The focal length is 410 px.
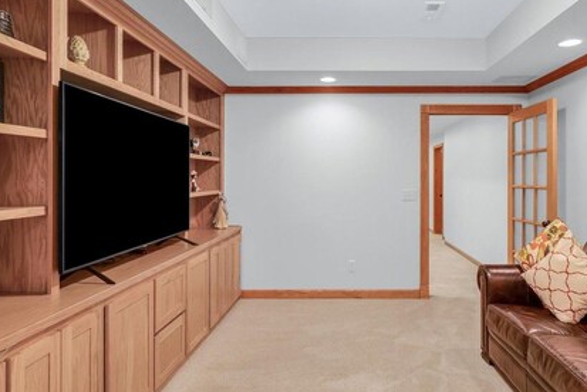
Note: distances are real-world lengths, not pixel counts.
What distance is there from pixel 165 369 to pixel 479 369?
82.8 inches

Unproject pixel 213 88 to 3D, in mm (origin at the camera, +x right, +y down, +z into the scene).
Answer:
(-806, -1133, 4344)

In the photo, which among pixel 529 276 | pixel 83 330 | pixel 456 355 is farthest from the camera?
pixel 456 355

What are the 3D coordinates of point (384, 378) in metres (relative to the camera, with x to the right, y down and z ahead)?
(0.63, 1.23, 2.74)

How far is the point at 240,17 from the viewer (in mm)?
3462

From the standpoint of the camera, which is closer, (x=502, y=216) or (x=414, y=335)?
(x=414, y=335)

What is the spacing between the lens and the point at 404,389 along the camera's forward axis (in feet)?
8.47

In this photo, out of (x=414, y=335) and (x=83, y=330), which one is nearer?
(x=83, y=330)

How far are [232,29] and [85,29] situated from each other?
1.27 m

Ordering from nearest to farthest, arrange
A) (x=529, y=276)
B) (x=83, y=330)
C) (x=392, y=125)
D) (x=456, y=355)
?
(x=83, y=330), (x=529, y=276), (x=456, y=355), (x=392, y=125)

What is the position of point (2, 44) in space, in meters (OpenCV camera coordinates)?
(-1.11, -0.59, 1.70)

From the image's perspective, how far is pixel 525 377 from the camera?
2.25 m

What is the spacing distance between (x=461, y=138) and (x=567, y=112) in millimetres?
3435

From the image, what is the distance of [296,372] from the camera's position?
290cm

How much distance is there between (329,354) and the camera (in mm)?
3156

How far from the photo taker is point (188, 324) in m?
3.11

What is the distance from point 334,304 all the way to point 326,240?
704 millimetres

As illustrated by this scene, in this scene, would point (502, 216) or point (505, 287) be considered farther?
point (502, 216)

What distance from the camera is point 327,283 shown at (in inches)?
183

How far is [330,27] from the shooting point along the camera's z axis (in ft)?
11.8

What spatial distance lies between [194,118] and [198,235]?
3.49 feet

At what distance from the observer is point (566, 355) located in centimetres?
188

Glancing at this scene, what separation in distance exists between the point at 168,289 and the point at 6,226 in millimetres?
1018
